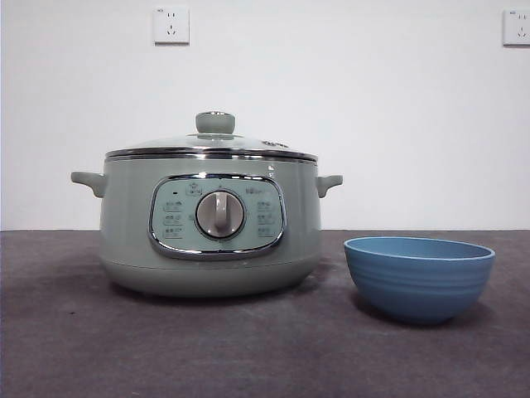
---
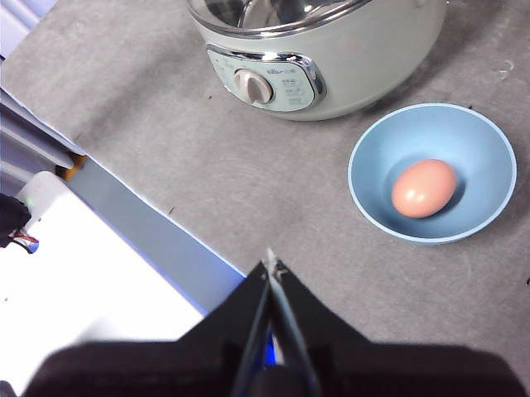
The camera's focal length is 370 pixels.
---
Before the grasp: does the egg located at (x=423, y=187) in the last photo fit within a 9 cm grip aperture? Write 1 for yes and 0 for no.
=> 1
